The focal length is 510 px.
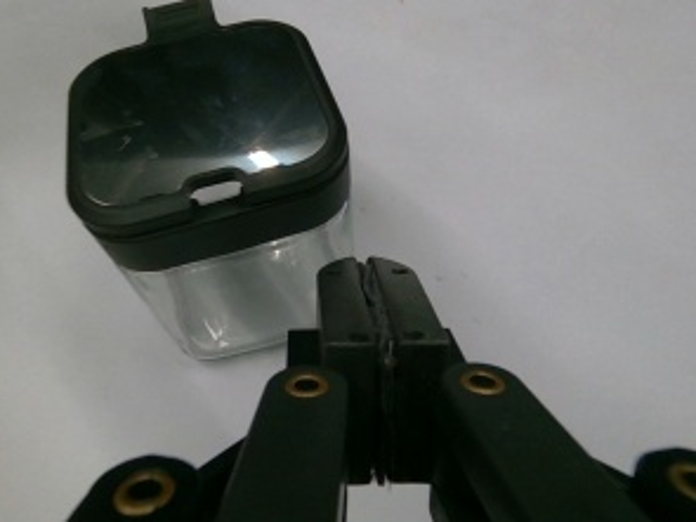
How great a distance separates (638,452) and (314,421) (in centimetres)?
15.6

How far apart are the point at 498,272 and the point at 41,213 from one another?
0.685 ft

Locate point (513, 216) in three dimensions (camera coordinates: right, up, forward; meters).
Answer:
(0.071, 0.020, 0.228)

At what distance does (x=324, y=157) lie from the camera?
13.1 cm

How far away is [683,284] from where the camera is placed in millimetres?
209

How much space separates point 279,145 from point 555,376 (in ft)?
0.425

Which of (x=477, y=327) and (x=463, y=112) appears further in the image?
(x=463, y=112)

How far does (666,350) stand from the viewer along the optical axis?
19.4 cm

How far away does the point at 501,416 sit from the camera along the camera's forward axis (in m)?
0.063

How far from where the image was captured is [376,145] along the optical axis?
0.830 feet

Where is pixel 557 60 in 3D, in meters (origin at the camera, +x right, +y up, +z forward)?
(0.114, 0.109, 0.285)

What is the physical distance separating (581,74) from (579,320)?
0.486 ft

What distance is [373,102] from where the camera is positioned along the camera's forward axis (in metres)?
0.269

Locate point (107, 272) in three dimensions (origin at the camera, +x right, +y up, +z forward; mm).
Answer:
(-104, -5, 215)

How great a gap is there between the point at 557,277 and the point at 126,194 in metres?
0.165

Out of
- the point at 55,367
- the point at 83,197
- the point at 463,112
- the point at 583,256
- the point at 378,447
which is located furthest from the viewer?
the point at 463,112

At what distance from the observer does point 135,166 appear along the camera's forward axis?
0.129 meters

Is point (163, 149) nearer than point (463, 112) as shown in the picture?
Yes

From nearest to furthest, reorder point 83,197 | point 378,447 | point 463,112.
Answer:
point 378,447 < point 83,197 < point 463,112

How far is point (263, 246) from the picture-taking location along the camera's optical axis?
0.139 m

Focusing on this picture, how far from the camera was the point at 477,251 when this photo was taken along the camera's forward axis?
8.58 inches

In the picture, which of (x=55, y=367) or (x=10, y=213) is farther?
(x=10, y=213)

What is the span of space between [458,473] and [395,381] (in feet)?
0.051
